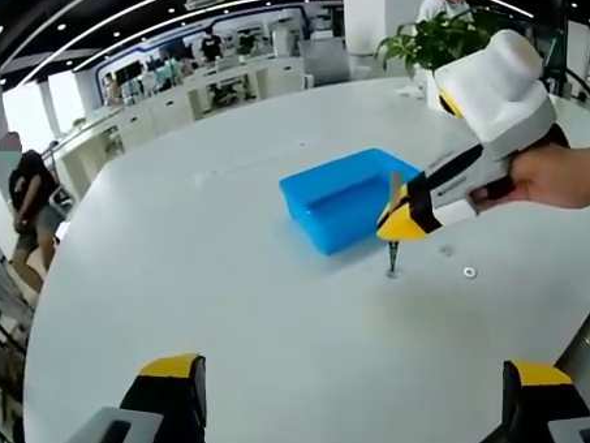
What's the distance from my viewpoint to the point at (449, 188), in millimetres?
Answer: Close to 184 mm.
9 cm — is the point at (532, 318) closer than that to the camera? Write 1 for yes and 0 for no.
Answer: 0
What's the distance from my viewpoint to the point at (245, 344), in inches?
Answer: It's 10.2 in away.
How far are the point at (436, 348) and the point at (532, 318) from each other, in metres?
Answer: Best guess: 0.115 m.
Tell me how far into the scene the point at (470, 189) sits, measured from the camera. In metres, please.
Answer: Somewhere near 0.167 m.
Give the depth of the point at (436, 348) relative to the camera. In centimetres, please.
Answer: About 20.7 cm from the camera.
